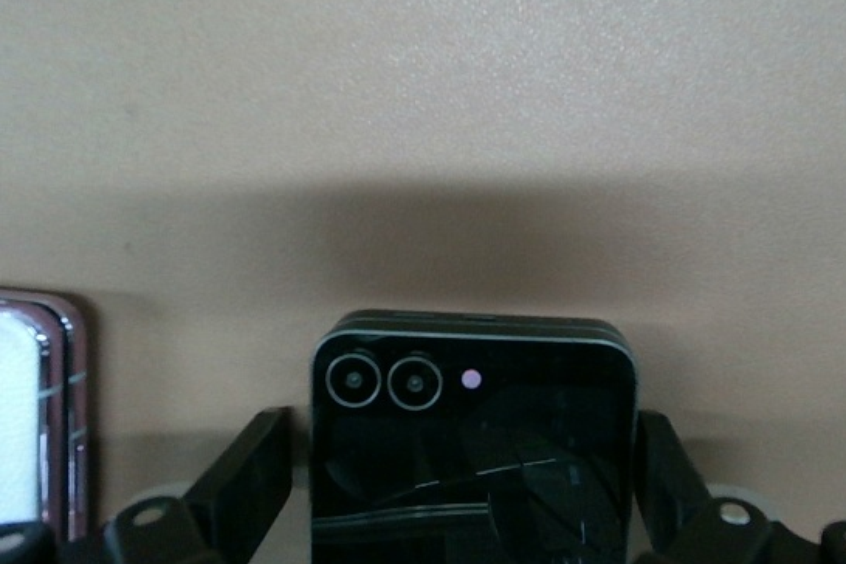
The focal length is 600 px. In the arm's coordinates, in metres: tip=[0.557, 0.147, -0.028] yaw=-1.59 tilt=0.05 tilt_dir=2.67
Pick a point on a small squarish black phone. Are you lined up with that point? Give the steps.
Small squarish black phone: pixel (473, 436)
Where the gripper would land: (463, 428)
Error right in the image ~ 0.006 m
Error up in the image ~ 0.017 m
Image right, in the arm's axes = (cos(yaw), sin(yaw)) = (cos(-1.59), sin(-1.59)) = (-0.019, -1.000)
Image up, in the arm's axes = (-sin(yaw), cos(yaw)) = (1.000, -0.019)
Move = error right * image right + error up * image up = 0.006 * (-0.019, -1.000) + 0.017 * (1.000, -0.019) = (0.017, -0.006) m
Goal = tip + move = (0.557, 0.147) + (0.017, -0.006) = (0.574, 0.141) m
Distance to move = sqrt(0.017**2 + (-0.006)**2) = 0.018 m
Lined up (within 0.02 m)? 0.018 < 0.02, so yes
